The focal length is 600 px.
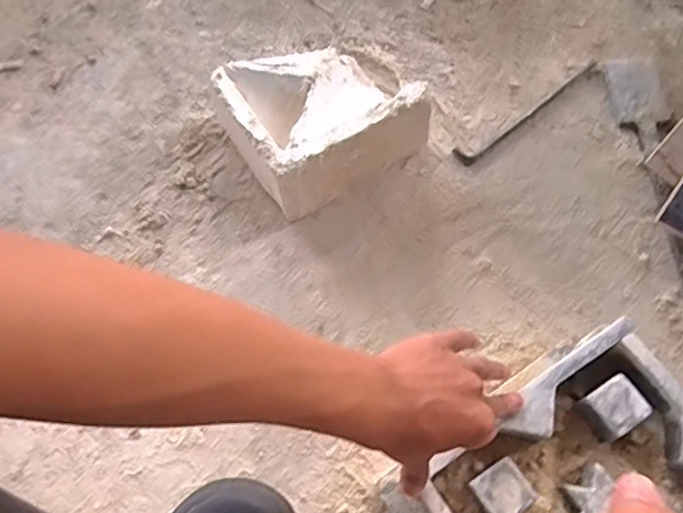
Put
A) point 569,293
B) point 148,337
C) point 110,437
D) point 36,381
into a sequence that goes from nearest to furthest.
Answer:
point 36,381 < point 148,337 < point 110,437 < point 569,293

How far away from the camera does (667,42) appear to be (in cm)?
79.0

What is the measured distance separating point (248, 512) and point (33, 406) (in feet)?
1.142

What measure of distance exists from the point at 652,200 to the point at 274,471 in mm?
521

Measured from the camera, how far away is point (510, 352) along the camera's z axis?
64.0 cm

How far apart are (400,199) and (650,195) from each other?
293mm

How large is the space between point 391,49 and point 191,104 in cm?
27.8

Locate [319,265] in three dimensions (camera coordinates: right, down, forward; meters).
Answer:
(-0.025, 0.010, 0.683)

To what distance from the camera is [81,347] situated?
0.212 m

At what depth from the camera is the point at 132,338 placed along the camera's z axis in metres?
0.227

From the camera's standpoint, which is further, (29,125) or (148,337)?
(29,125)

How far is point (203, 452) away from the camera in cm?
59.5

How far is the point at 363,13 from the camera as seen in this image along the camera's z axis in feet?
2.790

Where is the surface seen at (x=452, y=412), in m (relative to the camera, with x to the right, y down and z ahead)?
(0.072, 0.102, 0.393)

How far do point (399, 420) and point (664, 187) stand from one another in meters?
0.505

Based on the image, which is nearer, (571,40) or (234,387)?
(234,387)

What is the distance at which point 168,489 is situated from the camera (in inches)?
22.93

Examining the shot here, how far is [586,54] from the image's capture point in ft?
2.583

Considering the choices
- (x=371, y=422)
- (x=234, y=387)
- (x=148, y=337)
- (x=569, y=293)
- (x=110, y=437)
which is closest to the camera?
(x=148, y=337)

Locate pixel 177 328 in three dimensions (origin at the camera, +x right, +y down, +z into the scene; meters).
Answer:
(-0.066, 0.029, 0.244)

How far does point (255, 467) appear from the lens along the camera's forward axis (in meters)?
0.595

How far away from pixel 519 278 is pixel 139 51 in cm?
58.2

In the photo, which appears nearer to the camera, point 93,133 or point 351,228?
point 351,228
